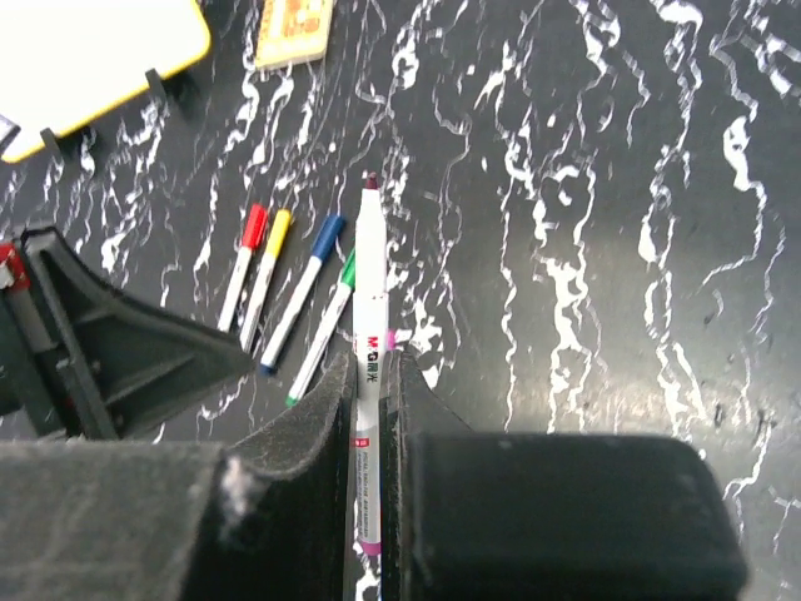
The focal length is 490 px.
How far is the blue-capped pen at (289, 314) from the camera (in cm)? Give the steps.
Physical size ≈ 13.6 cm
Edge pixels: (263, 370), (337, 216)
Apparent size = √((337 - 263)² + (370 - 216)²) = 171 px
Distance = focal length · physical size / apparent size = 490 · 13.6 / 171 = 39.0 cm
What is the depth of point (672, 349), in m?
0.296
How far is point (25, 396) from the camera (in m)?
0.202
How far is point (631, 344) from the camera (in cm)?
30.5
